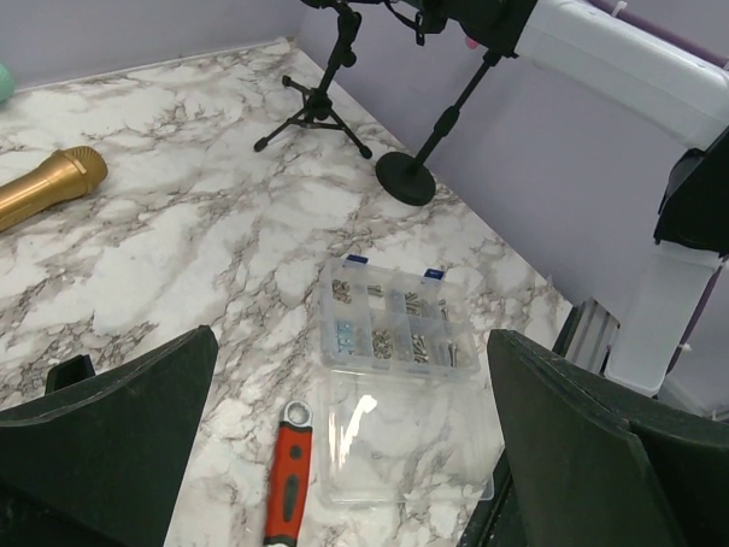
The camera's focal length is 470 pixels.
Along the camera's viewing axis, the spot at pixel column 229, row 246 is 564 mm out.
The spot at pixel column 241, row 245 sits 573 mm from the camera.
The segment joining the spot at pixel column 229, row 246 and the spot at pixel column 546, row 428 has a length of 510 mm.
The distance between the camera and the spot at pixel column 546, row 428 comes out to 100 mm.
